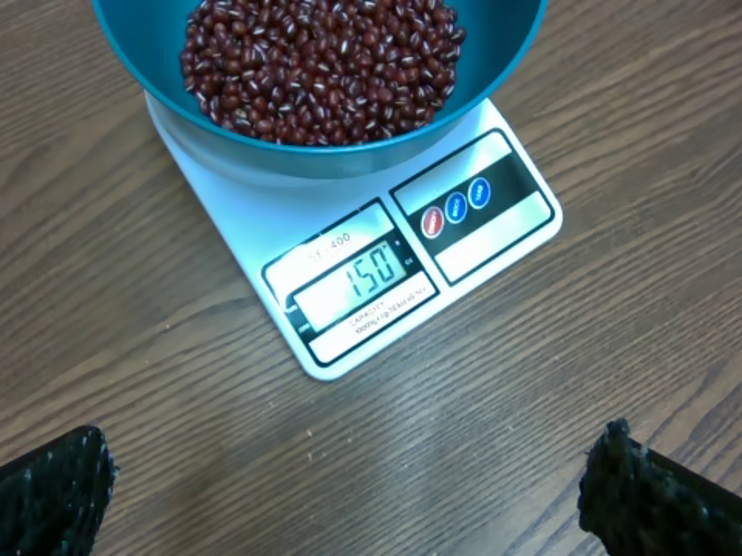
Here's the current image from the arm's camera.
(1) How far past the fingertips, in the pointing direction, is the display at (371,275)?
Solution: Around 14.7 centimeters forward.
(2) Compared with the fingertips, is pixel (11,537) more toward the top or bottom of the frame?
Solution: Pixel (11,537) is closer to the bottom edge than the fingertips.
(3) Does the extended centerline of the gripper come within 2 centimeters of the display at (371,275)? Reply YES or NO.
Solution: NO
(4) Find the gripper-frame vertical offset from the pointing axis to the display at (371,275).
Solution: Move 3.2 centimeters down.
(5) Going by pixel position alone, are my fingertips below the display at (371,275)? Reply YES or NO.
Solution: YES.
